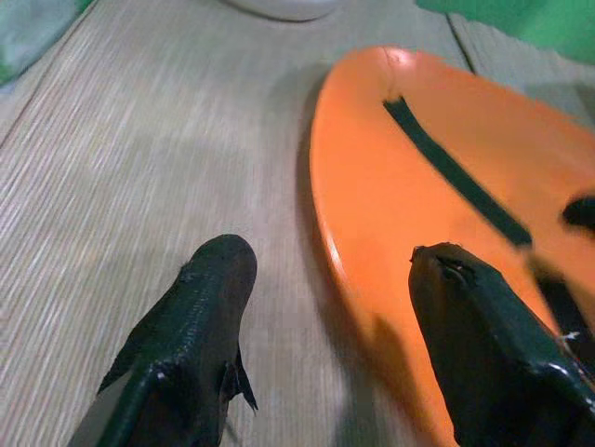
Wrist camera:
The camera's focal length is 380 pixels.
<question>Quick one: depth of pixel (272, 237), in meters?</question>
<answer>0.134 meters</answer>
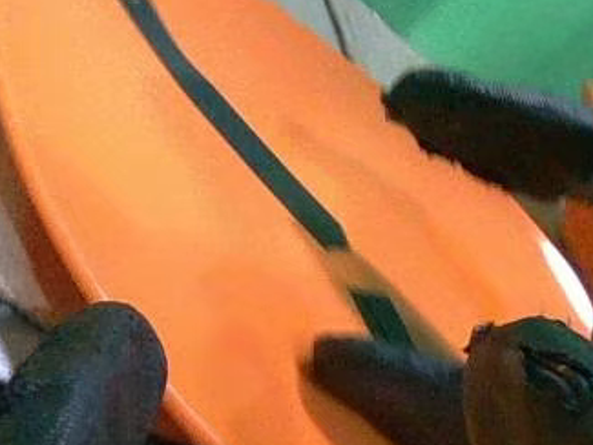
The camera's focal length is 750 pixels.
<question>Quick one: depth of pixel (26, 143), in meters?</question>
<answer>0.131 meters</answer>
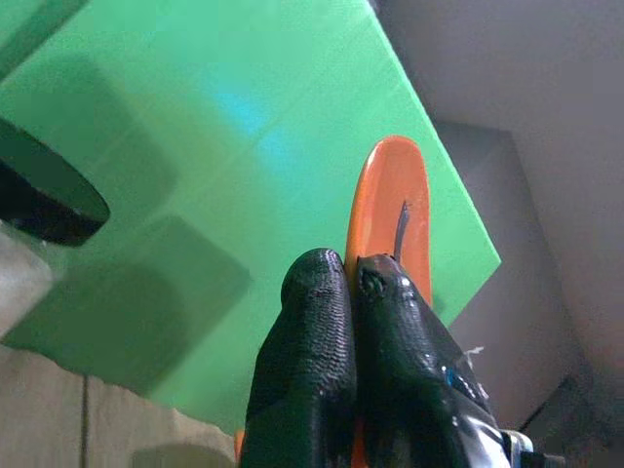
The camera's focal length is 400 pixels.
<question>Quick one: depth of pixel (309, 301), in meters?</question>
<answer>0.068 meters</answer>
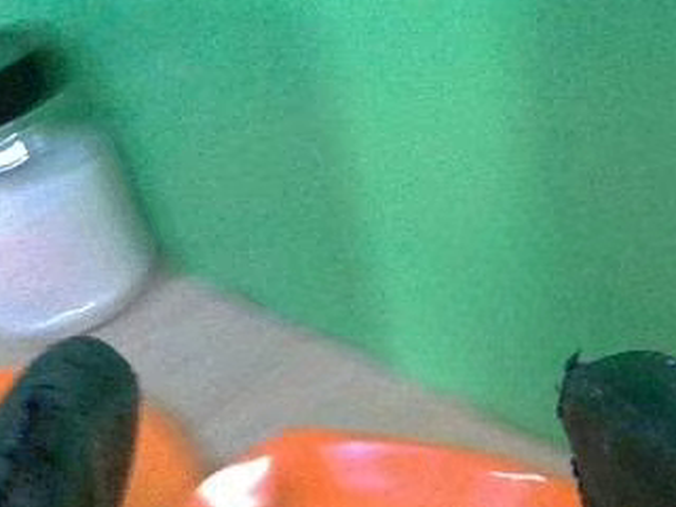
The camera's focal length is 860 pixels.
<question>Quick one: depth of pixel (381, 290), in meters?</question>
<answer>0.387 meters</answer>
